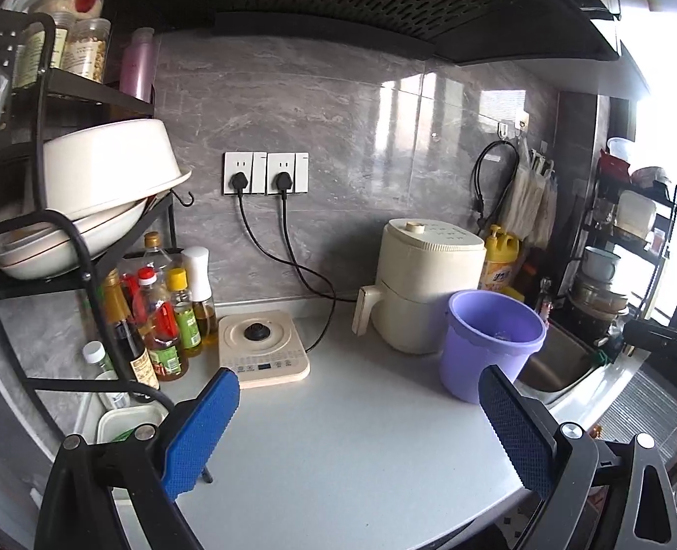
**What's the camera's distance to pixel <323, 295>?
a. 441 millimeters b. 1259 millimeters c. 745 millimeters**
c

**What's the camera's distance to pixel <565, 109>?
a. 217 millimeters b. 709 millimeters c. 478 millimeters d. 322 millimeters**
b

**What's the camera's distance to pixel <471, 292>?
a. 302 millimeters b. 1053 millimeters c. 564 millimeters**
c

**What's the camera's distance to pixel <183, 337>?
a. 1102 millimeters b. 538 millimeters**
b

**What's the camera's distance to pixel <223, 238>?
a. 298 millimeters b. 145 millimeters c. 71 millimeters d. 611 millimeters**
d

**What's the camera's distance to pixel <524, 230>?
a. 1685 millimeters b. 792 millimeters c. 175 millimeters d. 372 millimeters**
b

